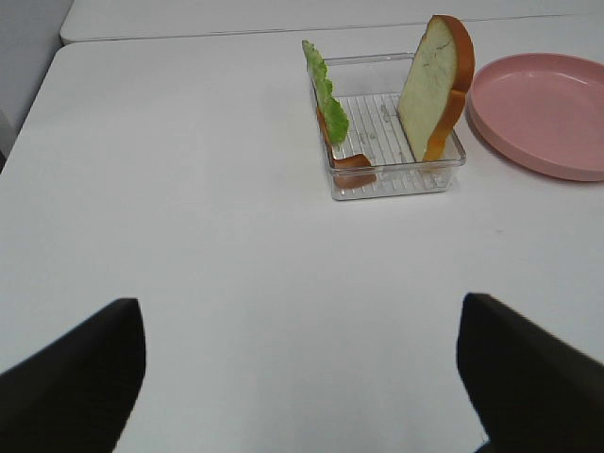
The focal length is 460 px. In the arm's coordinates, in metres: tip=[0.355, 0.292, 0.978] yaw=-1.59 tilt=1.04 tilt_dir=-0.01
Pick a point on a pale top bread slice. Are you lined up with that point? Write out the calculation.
Pale top bread slice: at (441, 73)
Where the gripper would land if lowered straight down: below the picture
Gap right in the picture ≈ 0.136 m
Gap up in the picture ≈ 0.327 m
Picture right, in the arm's axes = (cos(yaw), sin(yaw)) = (cos(-1.59), sin(-1.59)) = (-0.019, -1.000)
Picture up, in the arm's axes = (-sin(yaw), cos(yaw)) = (1.000, -0.019)
Move = gap right * picture right + gap up * picture up = 0.136 * (-0.019, -1.000) + 0.327 * (1.000, -0.019) = (0.324, -0.142) m
Goal = tip + move = (0.355, 0.292) + (0.324, -0.142) = (0.679, 0.150) m
Length of the move = sqrt(0.324^2 + (-0.142)^2) = 0.354 m
Lined up (within 0.02 m)? 0.354 >= 0.02, so no
